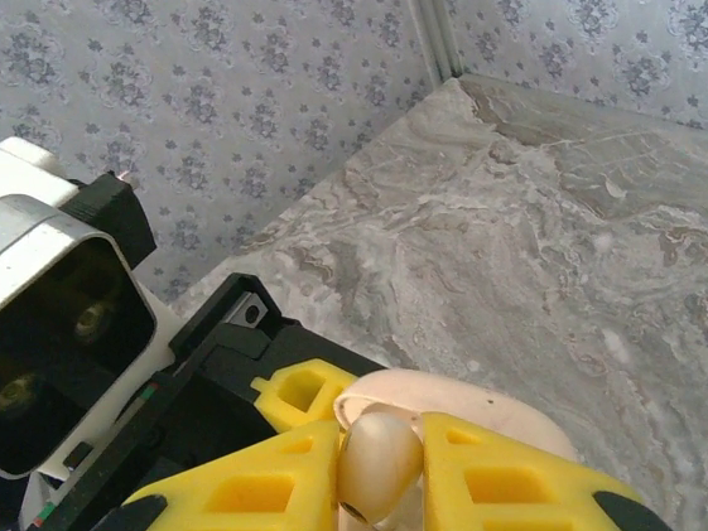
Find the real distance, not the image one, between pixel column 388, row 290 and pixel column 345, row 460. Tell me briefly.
Roughly 42.8cm in a straight line.
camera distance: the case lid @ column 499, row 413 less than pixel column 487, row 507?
No.
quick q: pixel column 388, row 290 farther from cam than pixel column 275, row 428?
Yes.
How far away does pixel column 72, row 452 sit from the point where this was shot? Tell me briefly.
13.2cm from the camera.
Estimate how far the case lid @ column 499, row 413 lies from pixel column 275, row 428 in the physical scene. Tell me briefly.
They're about 6.2cm apart.
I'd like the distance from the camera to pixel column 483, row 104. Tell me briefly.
About 66.3cm from the camera.
